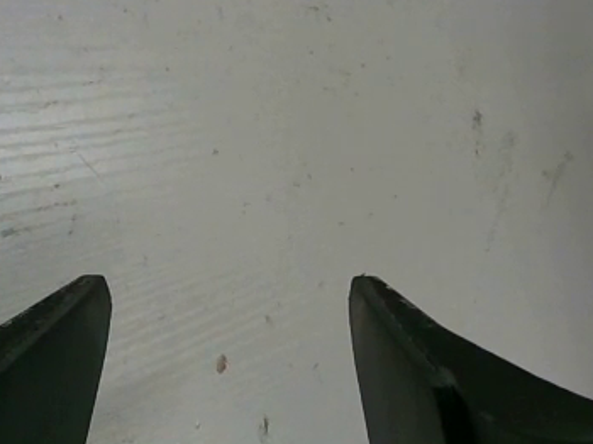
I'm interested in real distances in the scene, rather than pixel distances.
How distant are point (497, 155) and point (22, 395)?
0.984 feet

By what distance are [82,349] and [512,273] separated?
10.40 inches

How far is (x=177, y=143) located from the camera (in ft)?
0.692

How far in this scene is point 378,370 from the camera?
117mm

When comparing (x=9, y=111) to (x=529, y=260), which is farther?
(x=529, y=260)

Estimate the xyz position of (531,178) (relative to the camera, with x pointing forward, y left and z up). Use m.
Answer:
(0.371, -0.128, 0.024)

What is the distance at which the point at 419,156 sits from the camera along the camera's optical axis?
302 millimetres

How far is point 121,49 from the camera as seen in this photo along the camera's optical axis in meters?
0.201

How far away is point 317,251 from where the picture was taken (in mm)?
248

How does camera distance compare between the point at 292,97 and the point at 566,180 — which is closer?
the point at 292,97

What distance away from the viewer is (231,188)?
0.224 metres

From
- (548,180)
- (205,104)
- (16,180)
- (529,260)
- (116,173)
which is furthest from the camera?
(548,180)

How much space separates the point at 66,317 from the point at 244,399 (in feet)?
0.357

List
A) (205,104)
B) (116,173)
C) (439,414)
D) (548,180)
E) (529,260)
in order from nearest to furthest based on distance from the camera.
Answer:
(439,414), (116,173), (205,104), (529,260), (548,180)

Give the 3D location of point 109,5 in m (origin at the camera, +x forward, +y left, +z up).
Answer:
(0.201, 0.058, 0.067)

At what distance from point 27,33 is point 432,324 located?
13.9 cm

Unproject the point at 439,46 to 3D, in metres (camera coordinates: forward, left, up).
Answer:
(0.327, -0.069, 0.086)

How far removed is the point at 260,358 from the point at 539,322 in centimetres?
19.3

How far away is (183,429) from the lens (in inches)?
7.76

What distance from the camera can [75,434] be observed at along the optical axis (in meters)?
0.122

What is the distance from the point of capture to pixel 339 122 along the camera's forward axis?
26.7cm

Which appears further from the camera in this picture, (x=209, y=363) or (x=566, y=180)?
(x=566, y=180)
